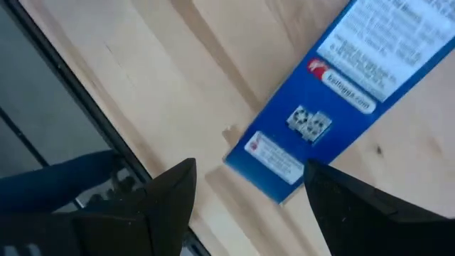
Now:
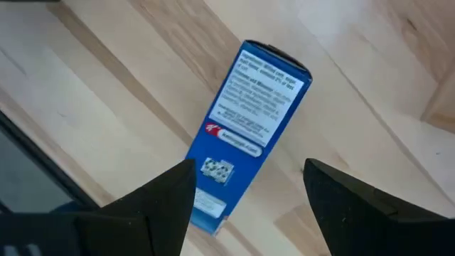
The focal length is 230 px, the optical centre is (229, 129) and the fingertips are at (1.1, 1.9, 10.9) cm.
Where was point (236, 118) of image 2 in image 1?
[353, 57]
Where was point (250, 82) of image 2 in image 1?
[392, 5]
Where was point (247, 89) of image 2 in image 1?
[384, 15]
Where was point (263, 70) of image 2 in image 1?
out of view
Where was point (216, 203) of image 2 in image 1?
[295, 165]
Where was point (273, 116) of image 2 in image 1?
[409, 59]
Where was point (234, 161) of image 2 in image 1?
[334, 116]
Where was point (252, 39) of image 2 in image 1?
out of view
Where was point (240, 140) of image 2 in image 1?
[350, 88]
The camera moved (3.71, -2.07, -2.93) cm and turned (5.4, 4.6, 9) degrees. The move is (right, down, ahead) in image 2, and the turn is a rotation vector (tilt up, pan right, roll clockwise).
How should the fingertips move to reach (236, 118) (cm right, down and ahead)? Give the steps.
Match in image 1: (353, 57)
Lens distortion: small
Corrected for the turn = (353, 57) rotated by (-5.4, -4.6, -9) degrees = (317, 66)
Parallax in x = 317 - 236 = 81 px
Pixels from centre = 317 - 229 = 88 px
Depth = (focal length · move right - pixels from centre · move ahead) / parallax = (230 · 3.71 - 88 · (-2.93)) / 81 = (853.3 - (-257.84)) / 81 = 1111.14 / 81 = 13.7 cm
Right of the camera = (x - centre x) · depth / focal length = (236 - 229) · 13.7 / 230 = 0.4 cm
Down from the camera = (y - centre y) · depth / focal length = (118 - 129) · 13.7 / 230 = -0.7 cm
Offset = (right, down, depth) - fingertips = (0.4, -0.7, 13.7) - (1.1, 1.9, 10.9) = (-0.7, -2.6, 2.8) cm
Between the fingers? no
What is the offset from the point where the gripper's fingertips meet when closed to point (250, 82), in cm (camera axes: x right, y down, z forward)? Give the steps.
Match in image 1: (392, 5)
Lens distortion: small
Corrected for the turn = (392, 5) rotated by (-5.4, -4.6, -9) degrees = (342, 17)
Parallax in x = 342 - 250 = 92 px
Pixels from centre = 342 - 229 = 113 px
Depth = (focal length · move right - pixels from centre · move ahead) / parallax = (230 · 3.71 - 113 · (-2.93)) / 92 = (853.3 - (-331.09)) / 92 = 1184.39 / 92 = 12.9 cm
Right of the camera = (x - centre x) · depth / focal length = (250 - 229) · 12.9 / 230 = 1.2 cm
Down from the camera = (y - centre y) · depth / focal length = (82 - 129) · 12.9 / 230 = -2.6 cm
Offset = (right, down, depth) - fingertips = (1.2, -2.6, 12.9) - (1.1, 1.9, 10.9) = (0.1, -4.5, 2.0) cm
Between the fingers? no
